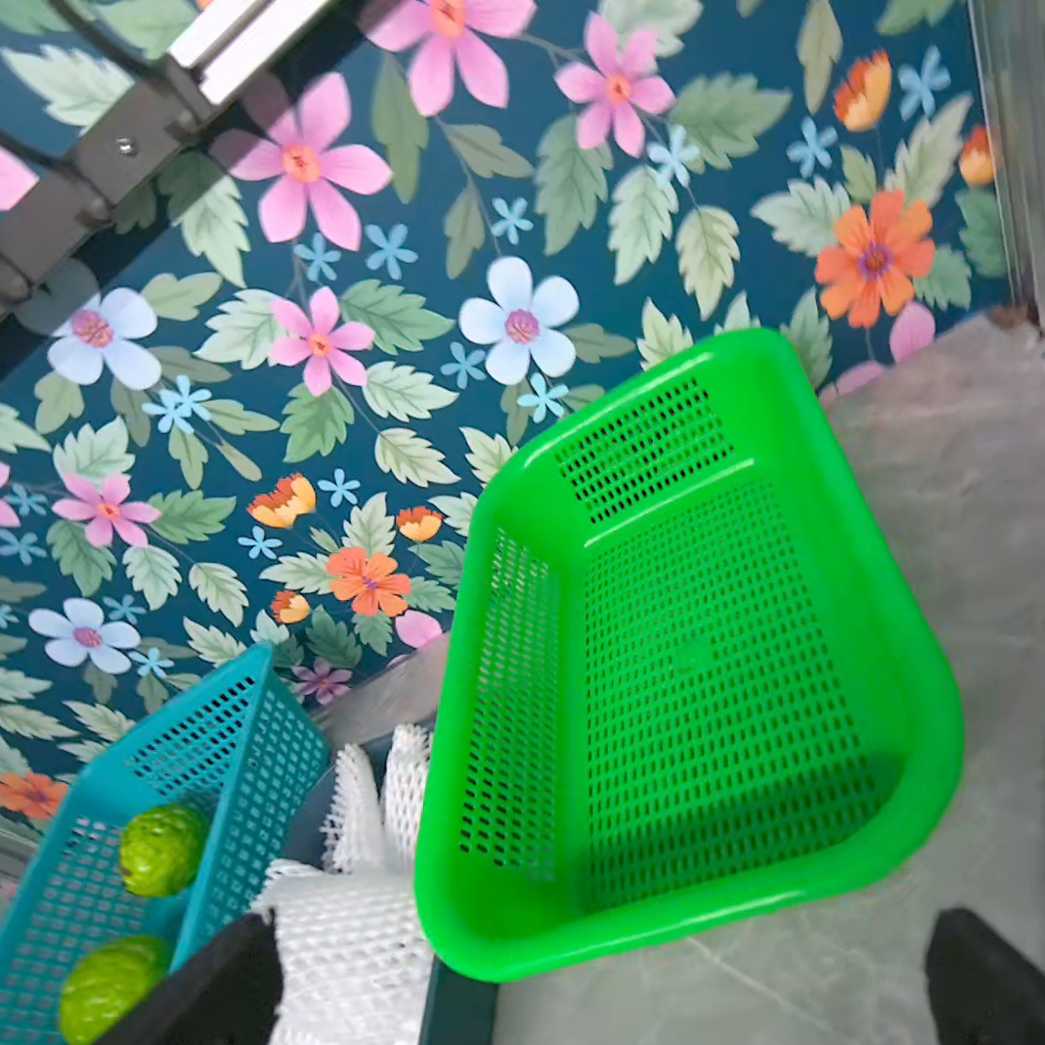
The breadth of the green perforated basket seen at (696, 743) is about 26.0 cm.
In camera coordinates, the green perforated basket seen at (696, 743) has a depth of 40.0 cm.
